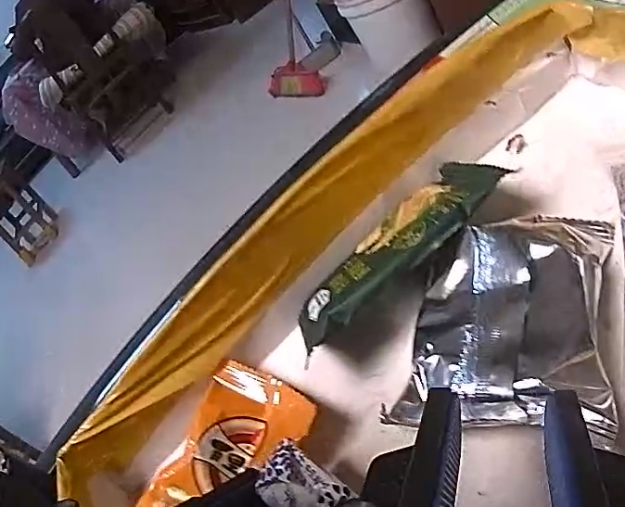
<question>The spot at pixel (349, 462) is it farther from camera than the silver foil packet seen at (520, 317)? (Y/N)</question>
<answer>Y.</answer>
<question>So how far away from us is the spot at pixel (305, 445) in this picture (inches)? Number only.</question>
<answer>7.9</answer>
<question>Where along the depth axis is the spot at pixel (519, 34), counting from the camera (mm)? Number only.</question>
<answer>221</answer>
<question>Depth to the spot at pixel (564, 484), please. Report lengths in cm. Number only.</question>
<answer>8.1</answer>
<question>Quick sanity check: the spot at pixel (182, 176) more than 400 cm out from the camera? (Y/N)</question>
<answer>N.</answer>
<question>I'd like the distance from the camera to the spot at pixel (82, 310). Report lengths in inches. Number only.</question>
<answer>86.3</answer>
